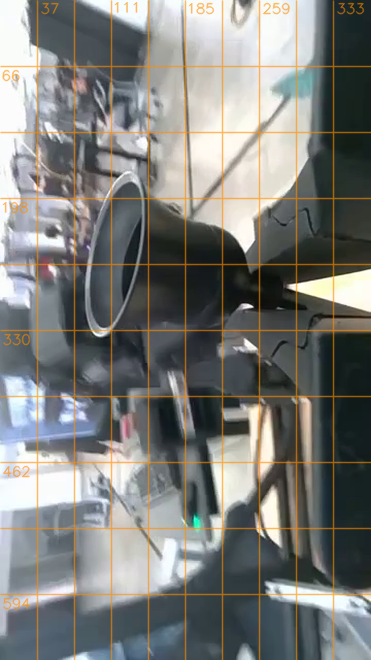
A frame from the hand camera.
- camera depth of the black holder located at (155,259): 0.08 meters.
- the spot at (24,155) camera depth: 4.78 meters.
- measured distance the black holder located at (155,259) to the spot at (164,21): 6.31 meters.
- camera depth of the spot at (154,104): 4.86 meters.
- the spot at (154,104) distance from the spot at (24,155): 2.02 meters.
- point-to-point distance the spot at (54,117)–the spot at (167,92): 1.70 meters.
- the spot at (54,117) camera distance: 4.81 meters.
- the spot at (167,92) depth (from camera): 4.47 meters.
